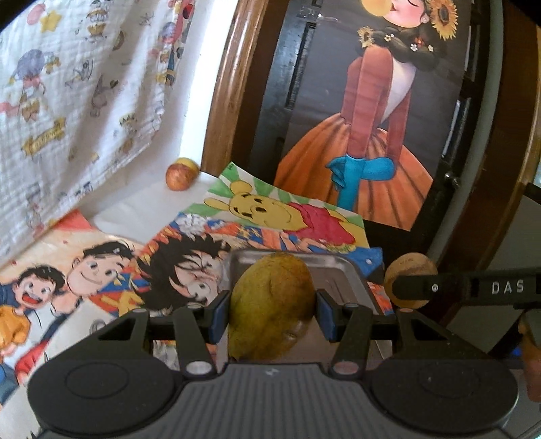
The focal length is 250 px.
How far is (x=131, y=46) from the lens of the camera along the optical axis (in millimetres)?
268

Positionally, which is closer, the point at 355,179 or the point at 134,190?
the point at 134,190

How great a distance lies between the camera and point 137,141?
0.39m

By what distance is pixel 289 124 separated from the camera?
757 mm

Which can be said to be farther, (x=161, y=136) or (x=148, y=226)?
(x=161, y=136)

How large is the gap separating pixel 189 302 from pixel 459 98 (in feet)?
3.53

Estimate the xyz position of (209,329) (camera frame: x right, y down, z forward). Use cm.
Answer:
(-2.5, 3.8, 9.2)

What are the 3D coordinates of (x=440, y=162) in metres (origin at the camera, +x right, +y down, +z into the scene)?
(0.644, -0.277, 0.783)

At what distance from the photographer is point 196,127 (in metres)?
0.58

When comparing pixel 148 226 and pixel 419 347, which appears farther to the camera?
pixel 148 226

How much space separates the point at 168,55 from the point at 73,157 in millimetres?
265

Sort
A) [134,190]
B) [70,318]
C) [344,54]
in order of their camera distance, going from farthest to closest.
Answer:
[344,54]
[134,190]
[70,318]

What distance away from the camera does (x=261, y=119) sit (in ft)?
2.46

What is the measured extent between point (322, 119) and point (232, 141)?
1.093 ft

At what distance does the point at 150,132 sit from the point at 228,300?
428mm

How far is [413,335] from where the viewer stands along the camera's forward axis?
0.07 metres

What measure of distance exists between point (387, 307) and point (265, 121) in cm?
66.4

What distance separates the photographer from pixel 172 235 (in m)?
0.37

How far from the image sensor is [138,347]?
63mm

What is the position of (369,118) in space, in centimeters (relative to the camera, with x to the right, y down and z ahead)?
(32.2, -38.5, 73.1)

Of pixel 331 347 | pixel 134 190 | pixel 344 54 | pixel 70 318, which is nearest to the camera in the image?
pixel 70 318

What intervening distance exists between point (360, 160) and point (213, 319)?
827mm

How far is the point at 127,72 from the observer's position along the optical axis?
11.47 inches
